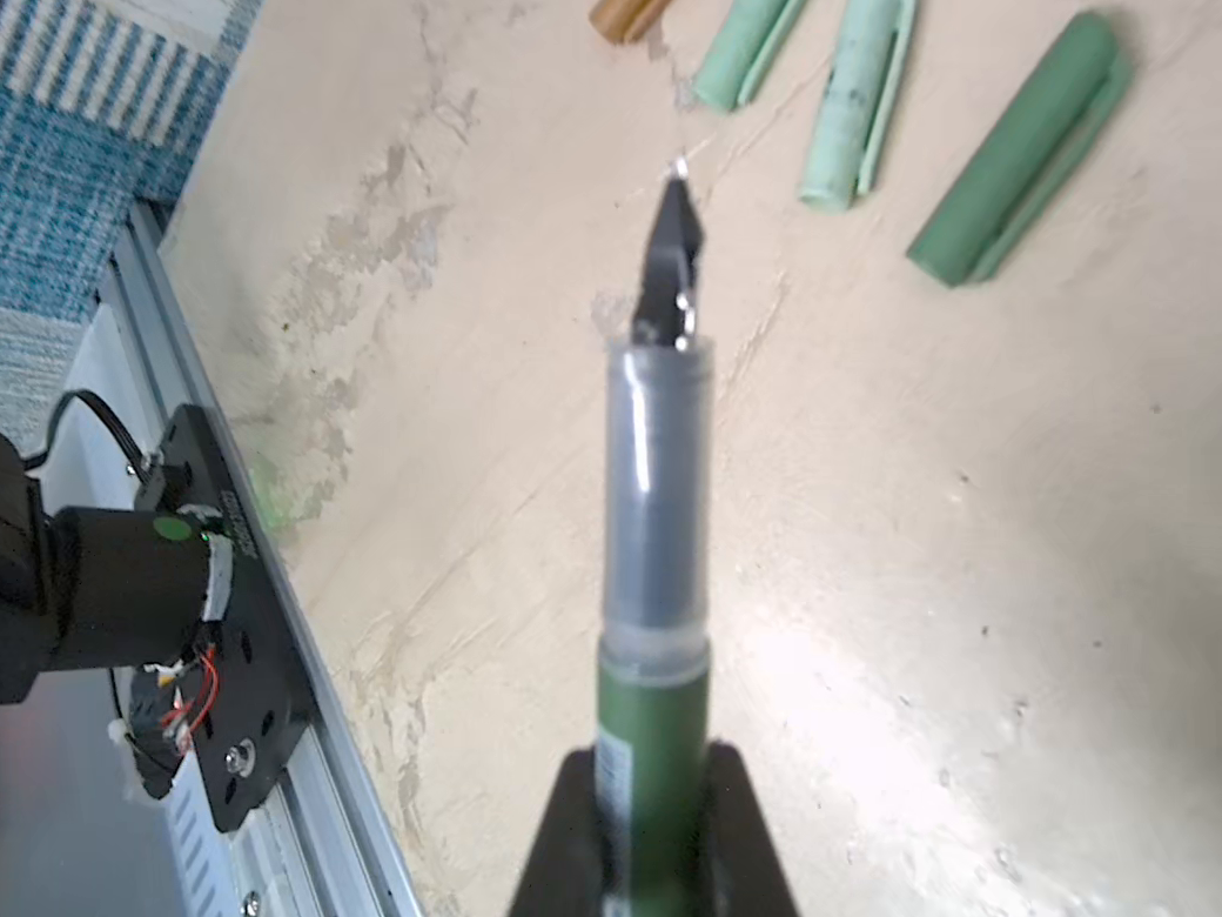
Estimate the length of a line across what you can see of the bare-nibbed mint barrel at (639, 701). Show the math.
True size ≈ 1.1 cm
Opposite edges: (599, 700), (707, 703)
Size in pixels = √((707 − 599)² + (703 − 700)²) = 108 px
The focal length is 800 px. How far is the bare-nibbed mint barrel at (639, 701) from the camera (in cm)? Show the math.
Distance = focal length × true size ÷ size in pixels = 800 × 1.1 ÷ 108 = 8.1 cm
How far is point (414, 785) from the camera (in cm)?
26.4
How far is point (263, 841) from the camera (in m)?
0.309
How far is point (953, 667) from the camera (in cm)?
16.5
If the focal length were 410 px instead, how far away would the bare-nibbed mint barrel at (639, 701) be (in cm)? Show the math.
Distance = focal length × true size ÷ size in pixels = 410 × 1.1 ÷ 108 = 4.2 cm
